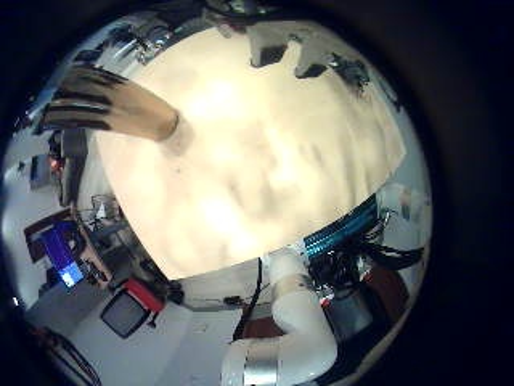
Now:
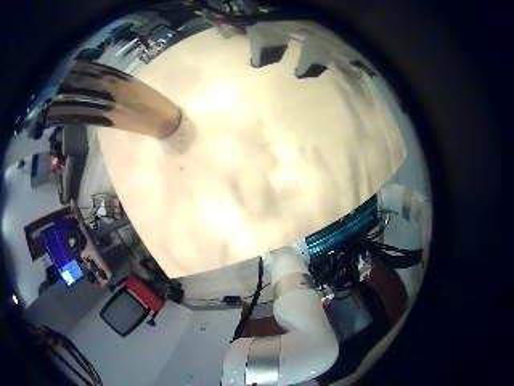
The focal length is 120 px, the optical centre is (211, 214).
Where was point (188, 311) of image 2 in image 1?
[189, 312]
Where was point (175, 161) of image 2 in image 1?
[173, 163]
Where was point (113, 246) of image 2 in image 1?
[113, 248]
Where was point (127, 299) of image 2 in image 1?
[128, 301]
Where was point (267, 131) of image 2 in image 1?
[265, 131]
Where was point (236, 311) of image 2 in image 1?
[237, 311]
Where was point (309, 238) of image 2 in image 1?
[308, 239]
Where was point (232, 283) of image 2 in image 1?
[232, 284]
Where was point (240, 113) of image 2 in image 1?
[238, 113]
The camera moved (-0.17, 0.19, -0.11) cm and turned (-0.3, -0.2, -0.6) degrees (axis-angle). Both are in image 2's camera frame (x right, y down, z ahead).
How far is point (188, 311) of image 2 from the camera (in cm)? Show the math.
Match in image 1: (189, 312)
Lens distortion: too large to triangulate
Depth by eye ≈ 158.3 cm
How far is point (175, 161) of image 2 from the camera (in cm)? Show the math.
Match in image 1: (173, 163)
Lens distortion: small
With the camera's turn undone = (173, 163) rotated by (0.3, 0.2, 0.6) degrees = (174, 162)
Shift in x = 174 - 175 = -1 px, too small to triangulate
Depth by eye ≈ 28.5 cm
